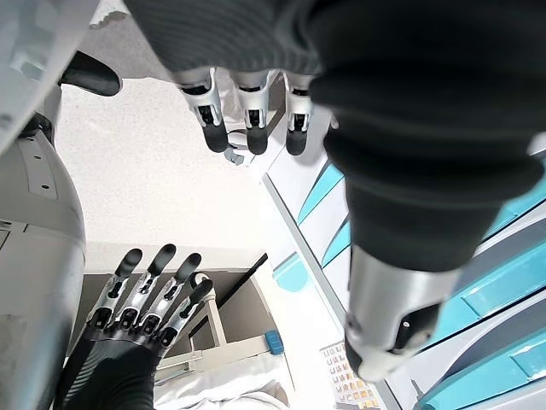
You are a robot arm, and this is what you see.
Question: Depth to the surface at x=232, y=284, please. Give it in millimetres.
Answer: 1616mm

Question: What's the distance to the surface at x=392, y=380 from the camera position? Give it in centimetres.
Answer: 40.3cm

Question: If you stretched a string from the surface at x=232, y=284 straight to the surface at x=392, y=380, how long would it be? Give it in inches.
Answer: 50.7in

